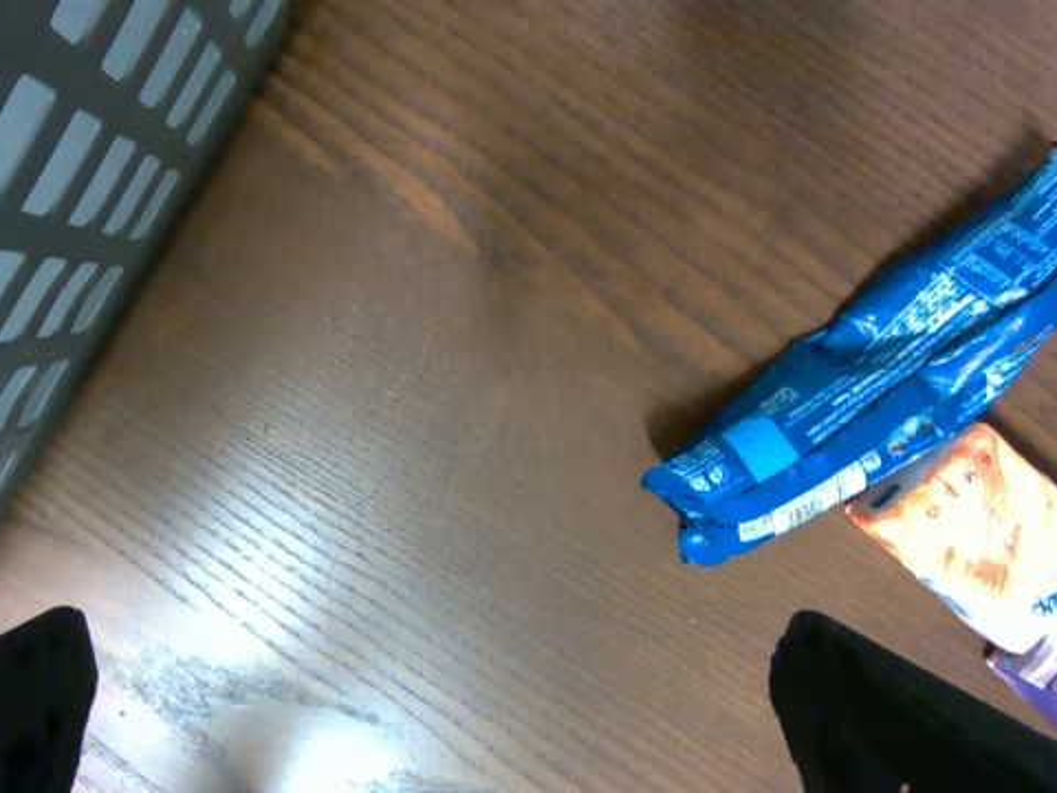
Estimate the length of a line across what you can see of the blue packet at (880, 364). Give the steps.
Real size ≈ 5.6 cm
Endpoints: (842, 313), (939, 442)
Size in the image = √((939 - 842)² + (442 - 313)²) = 161 px
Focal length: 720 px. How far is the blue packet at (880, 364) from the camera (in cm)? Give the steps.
Depth = focal length · real size / size in the image = 720 · 5.6 / 161 = 25.0 cm
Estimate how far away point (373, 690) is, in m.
0.294
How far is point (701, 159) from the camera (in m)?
0.275
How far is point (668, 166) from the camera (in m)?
0.276
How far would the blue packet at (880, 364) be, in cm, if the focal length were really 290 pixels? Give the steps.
Depth = focal length · real size / size in the image = 290 · 5.6 / 161 = 10.1 cm
